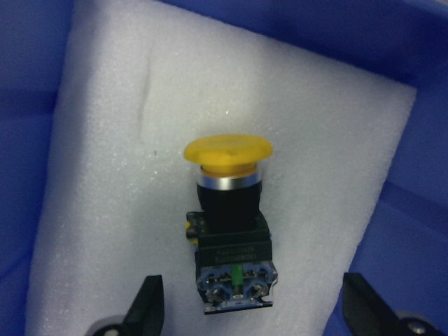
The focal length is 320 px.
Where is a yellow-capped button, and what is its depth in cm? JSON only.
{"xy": [226, 154], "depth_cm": 12.6}
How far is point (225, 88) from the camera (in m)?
0.160
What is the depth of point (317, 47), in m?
0.157
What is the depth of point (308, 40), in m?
0.154
